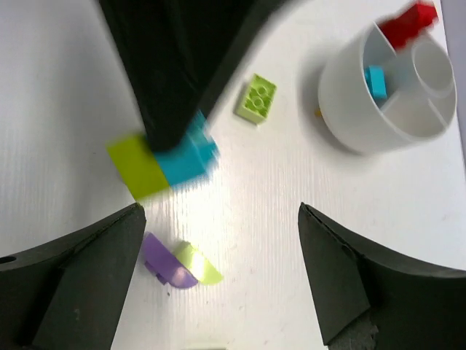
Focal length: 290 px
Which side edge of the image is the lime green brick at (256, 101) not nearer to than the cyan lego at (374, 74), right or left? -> right
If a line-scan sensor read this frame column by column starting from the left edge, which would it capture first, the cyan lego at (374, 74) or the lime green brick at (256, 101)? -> the lime green brick
